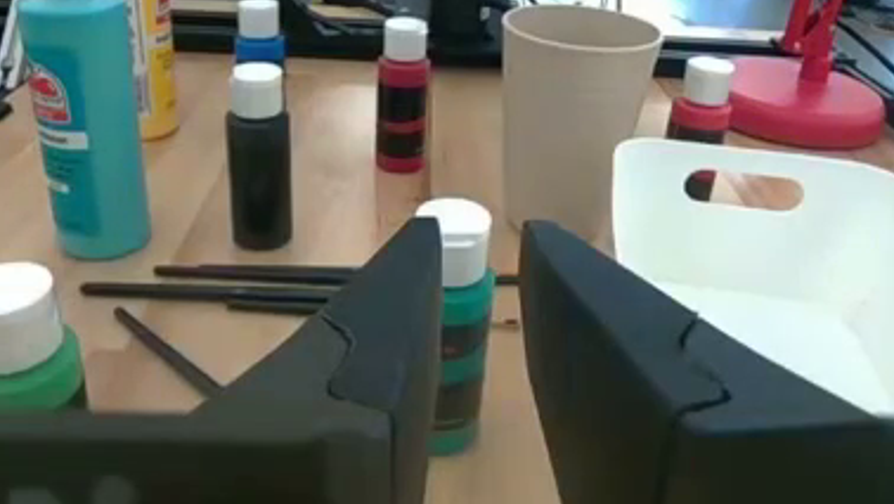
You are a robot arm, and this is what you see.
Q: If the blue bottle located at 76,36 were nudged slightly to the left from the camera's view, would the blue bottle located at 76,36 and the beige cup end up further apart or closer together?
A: further apart
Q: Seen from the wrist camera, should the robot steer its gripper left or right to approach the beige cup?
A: right
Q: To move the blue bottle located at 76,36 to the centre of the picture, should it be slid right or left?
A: right
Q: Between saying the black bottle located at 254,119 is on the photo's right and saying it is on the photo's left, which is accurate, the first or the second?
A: the second
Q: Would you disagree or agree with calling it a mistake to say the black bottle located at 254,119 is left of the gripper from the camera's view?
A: disagree
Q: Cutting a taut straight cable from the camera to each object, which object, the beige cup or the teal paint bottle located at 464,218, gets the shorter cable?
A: the teal paint bottle
